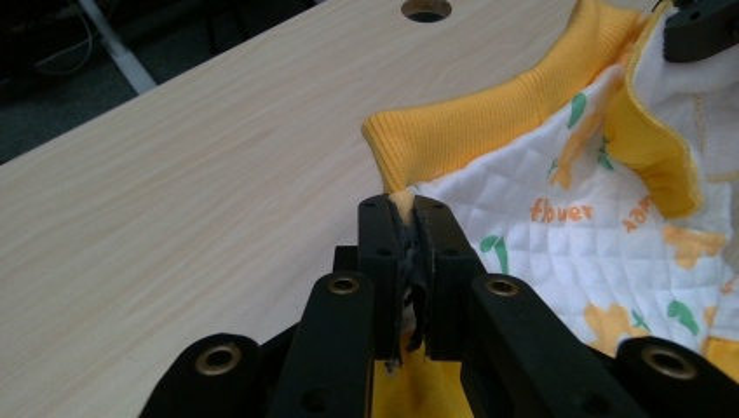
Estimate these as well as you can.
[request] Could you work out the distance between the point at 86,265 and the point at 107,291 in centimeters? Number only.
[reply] 2.6
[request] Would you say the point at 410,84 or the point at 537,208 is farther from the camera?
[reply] point at 410,84
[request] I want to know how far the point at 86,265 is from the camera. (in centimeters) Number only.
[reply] 23.3
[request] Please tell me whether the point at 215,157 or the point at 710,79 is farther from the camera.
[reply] point at 215,157
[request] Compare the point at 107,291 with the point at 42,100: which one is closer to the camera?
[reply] point at 107,291
